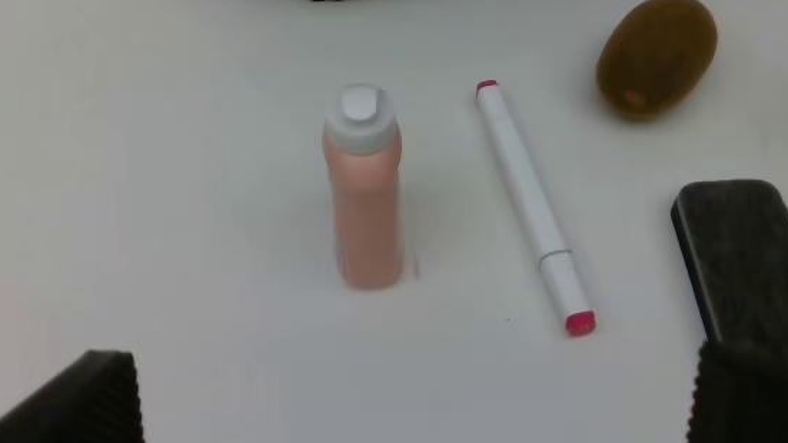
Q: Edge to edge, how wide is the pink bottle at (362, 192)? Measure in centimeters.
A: 3.0 centimeters.
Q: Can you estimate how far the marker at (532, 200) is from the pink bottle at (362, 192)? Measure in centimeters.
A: 11.5 centimeters.
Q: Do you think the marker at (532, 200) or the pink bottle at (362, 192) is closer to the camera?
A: The pink bottle.
